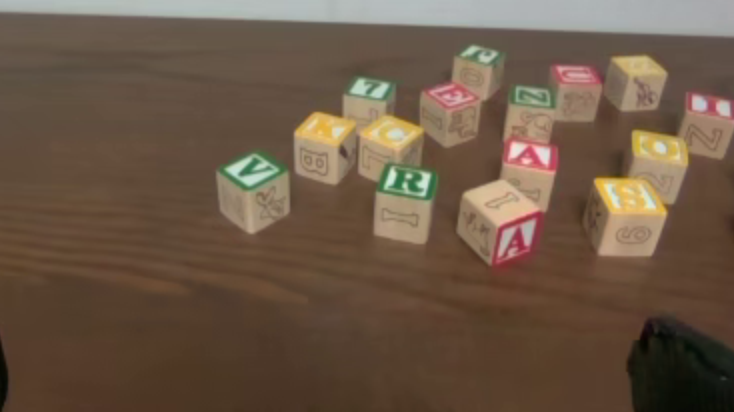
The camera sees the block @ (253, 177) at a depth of 36.0 cm.
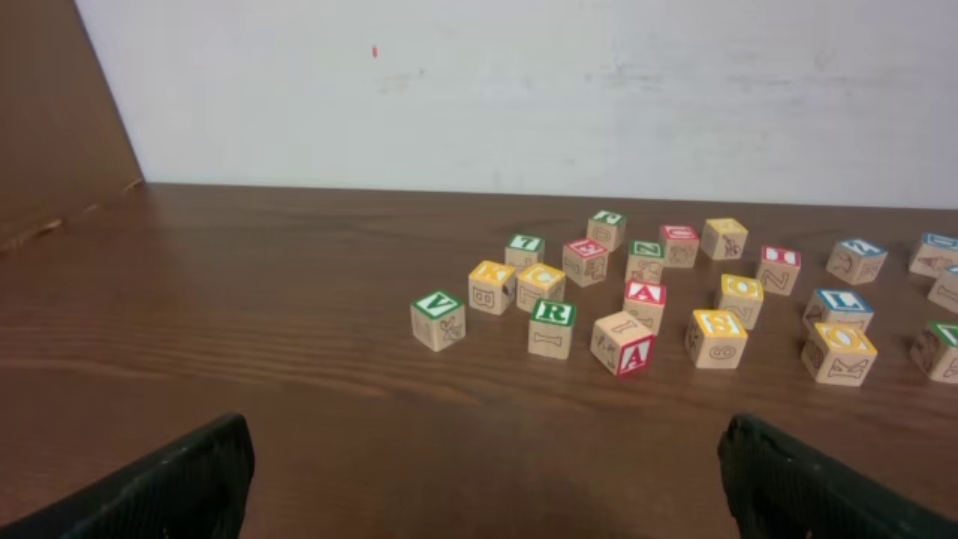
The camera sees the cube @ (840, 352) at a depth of 31.9 cm.
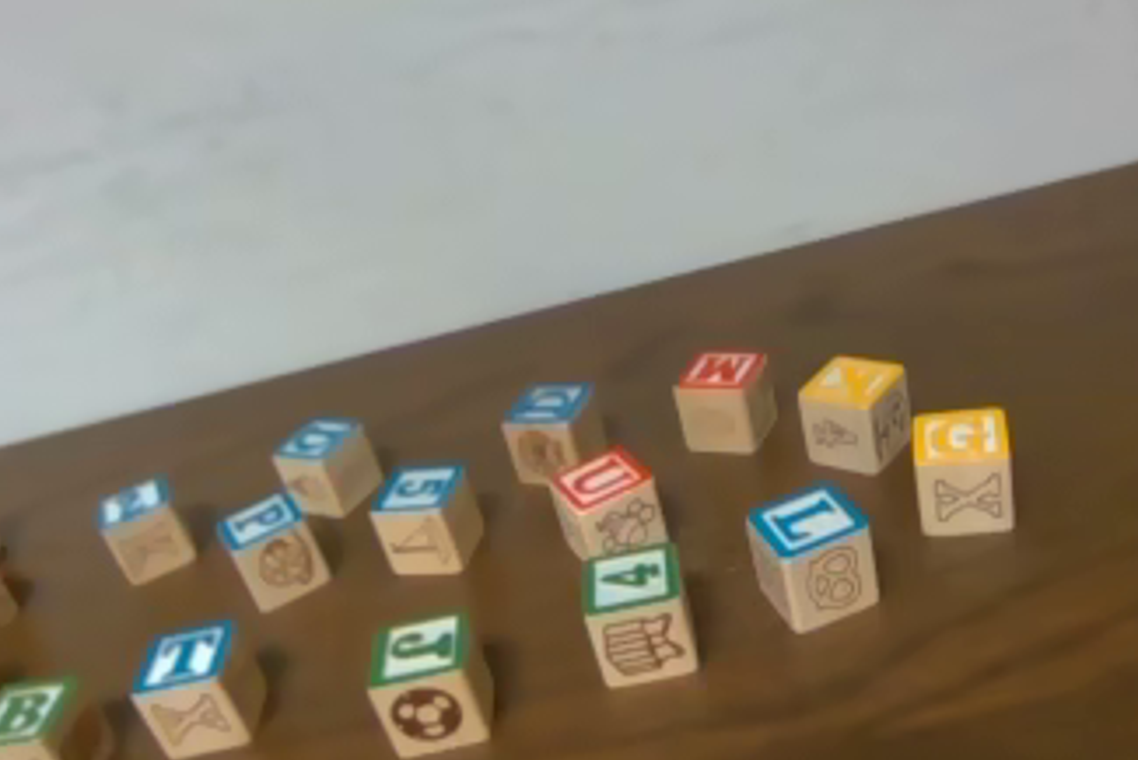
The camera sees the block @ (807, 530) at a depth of 35.0 cm.
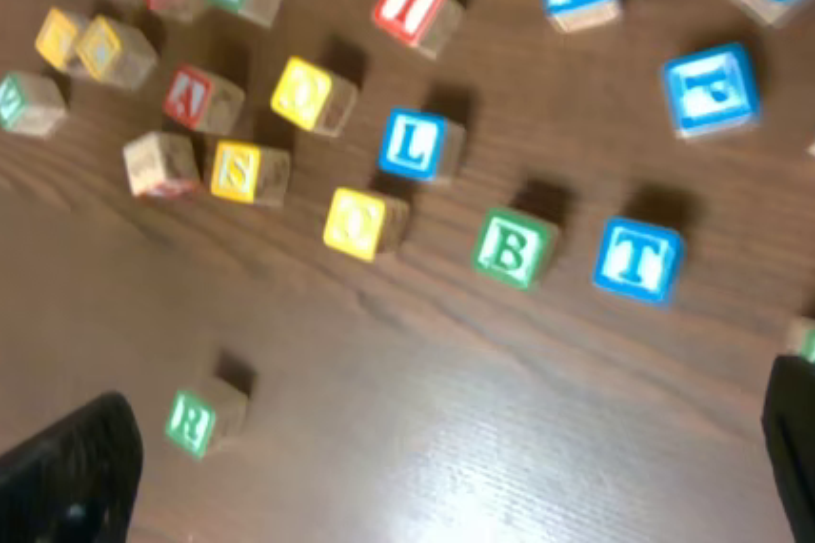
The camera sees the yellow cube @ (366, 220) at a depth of 30.8 cm.
